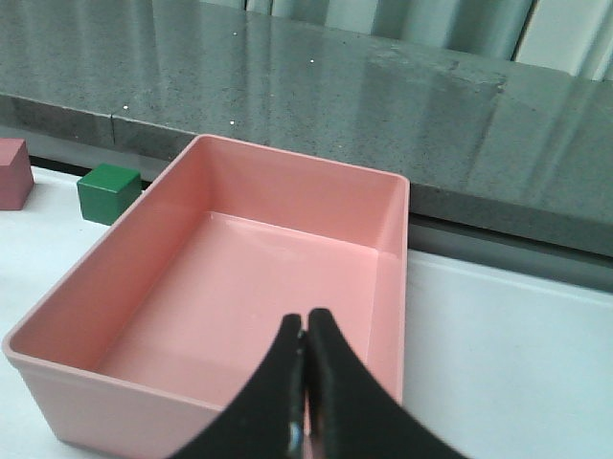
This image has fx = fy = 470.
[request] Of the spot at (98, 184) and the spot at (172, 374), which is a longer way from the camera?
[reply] the spot at (98, 184)
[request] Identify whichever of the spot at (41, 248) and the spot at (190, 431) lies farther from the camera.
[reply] the spot at (41, 248)
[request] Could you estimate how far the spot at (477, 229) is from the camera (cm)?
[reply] 55.7 centimeters
